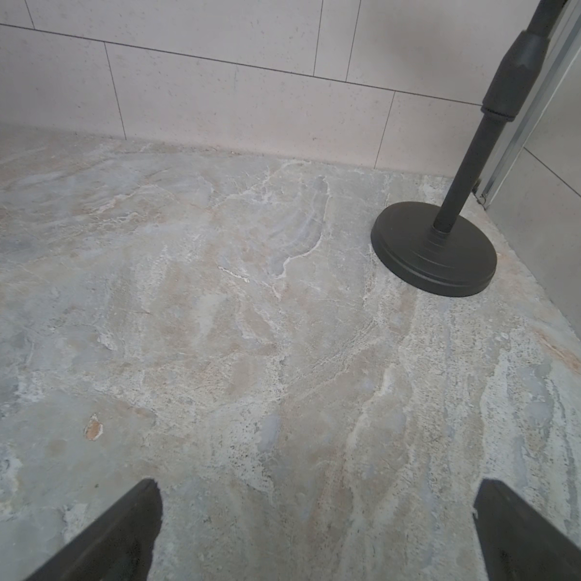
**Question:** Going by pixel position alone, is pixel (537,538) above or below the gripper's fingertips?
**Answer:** below

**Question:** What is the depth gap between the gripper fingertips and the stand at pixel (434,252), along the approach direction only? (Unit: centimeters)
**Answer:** around 20.4 cm

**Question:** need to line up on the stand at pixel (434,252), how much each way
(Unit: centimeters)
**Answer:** right by 9.6 cm, up by 0.1 cm

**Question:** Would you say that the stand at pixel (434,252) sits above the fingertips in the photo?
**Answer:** yes

